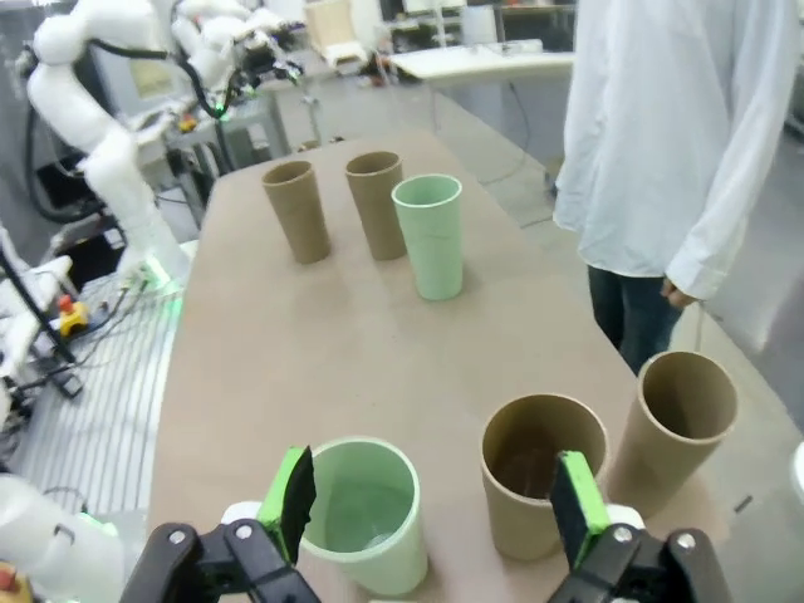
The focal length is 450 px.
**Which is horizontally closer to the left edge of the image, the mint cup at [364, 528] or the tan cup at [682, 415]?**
The mint cup

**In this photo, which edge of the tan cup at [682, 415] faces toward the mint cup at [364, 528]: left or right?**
Left

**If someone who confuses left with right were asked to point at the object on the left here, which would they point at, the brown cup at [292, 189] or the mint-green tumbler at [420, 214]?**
The mint-green tumbler

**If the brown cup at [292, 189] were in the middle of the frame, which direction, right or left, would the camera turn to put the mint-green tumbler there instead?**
Right

